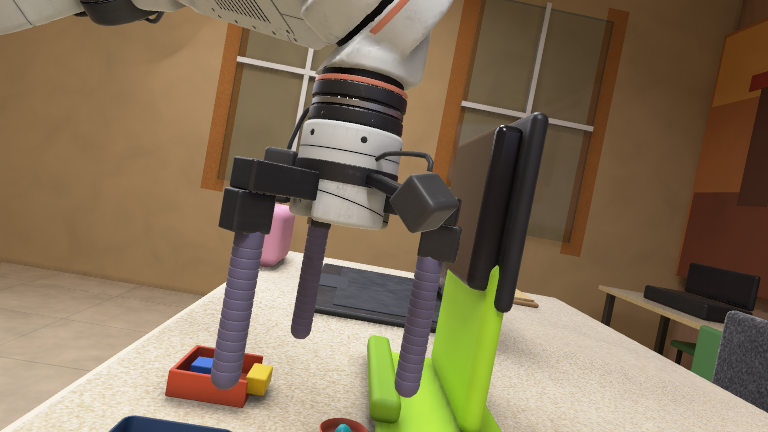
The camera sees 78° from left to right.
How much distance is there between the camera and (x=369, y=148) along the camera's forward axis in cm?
28.8

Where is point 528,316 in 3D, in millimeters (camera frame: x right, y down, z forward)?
(474, 329, 1545)

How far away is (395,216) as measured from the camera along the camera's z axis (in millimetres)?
3841

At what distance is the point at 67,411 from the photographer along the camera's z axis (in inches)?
20.67

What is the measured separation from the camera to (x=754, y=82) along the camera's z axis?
11.288ft

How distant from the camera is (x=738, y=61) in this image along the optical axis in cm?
364.3

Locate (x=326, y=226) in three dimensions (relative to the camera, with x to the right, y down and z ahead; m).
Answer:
(-0.046, 0.008, 0.378)

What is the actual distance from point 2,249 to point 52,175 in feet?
2.314

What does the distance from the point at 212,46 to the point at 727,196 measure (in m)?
4.086

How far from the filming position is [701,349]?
226.6 cm

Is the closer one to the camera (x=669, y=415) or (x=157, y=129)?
(x=669, y=415)

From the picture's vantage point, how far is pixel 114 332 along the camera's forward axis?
271.3 centimetres

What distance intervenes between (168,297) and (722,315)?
3627mm

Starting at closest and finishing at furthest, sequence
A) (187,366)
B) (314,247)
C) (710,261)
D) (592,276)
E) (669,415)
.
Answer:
(314,247) → (187,366) → (669,415) → (710,261) → (592,276)

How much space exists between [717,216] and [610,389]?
3.353 meters

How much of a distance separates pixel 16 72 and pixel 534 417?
446.5cm

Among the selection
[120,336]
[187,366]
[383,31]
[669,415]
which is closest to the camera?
[383,31]

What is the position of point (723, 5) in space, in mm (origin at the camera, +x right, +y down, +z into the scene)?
(2798, -1735, 3886)

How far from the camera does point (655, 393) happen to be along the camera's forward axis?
980 millimetres

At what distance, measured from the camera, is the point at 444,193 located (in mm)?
244

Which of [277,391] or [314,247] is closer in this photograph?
[314,247]

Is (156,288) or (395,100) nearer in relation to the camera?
(395,100)

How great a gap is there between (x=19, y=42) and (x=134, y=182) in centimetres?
136.4
